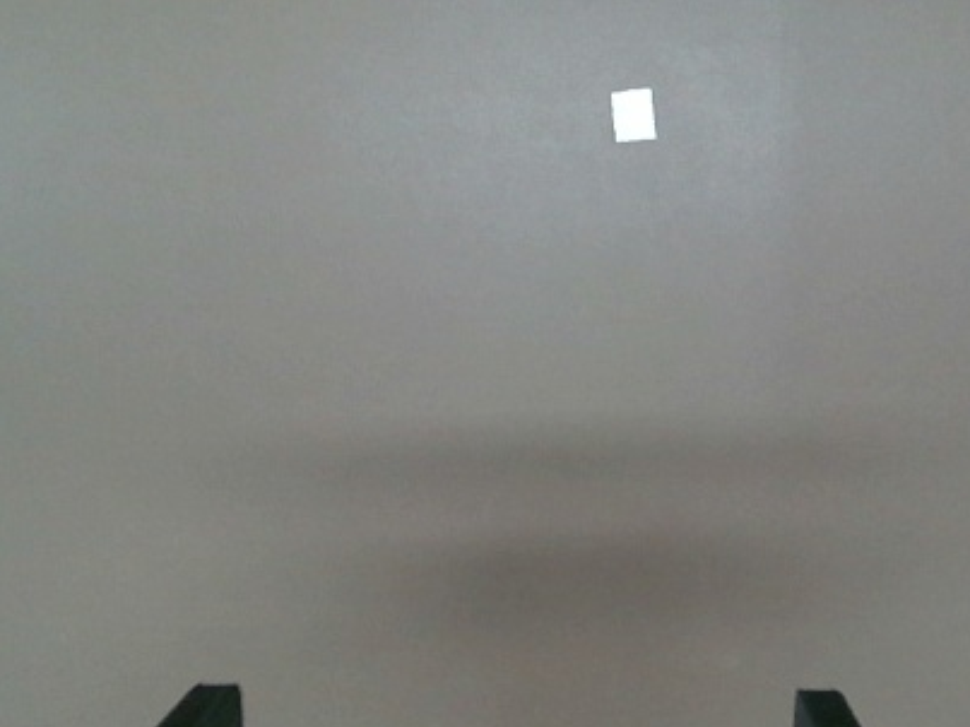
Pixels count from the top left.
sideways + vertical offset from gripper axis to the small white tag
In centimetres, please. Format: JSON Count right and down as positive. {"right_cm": 3.9, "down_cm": -17.6}
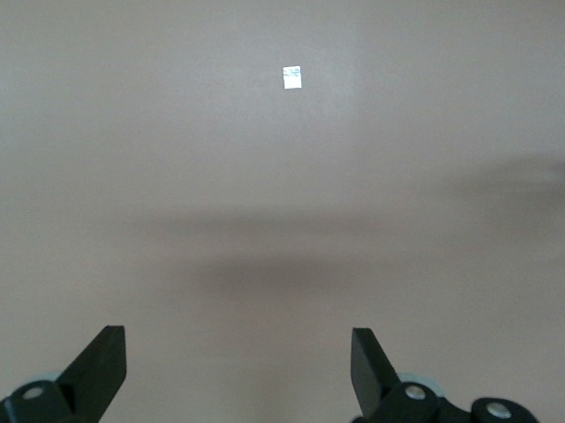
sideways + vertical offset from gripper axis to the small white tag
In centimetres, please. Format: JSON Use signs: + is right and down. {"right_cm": 5.0, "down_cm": -18.7}
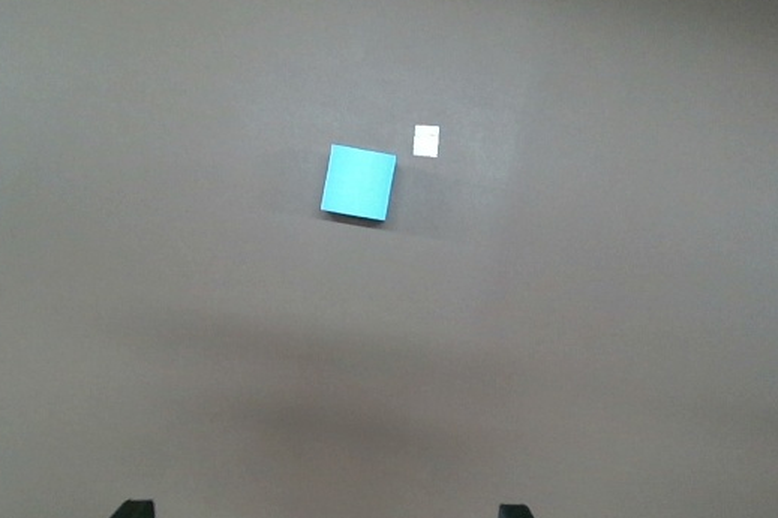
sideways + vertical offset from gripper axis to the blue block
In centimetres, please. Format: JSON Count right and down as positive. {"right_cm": 0.3, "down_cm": -14.1}
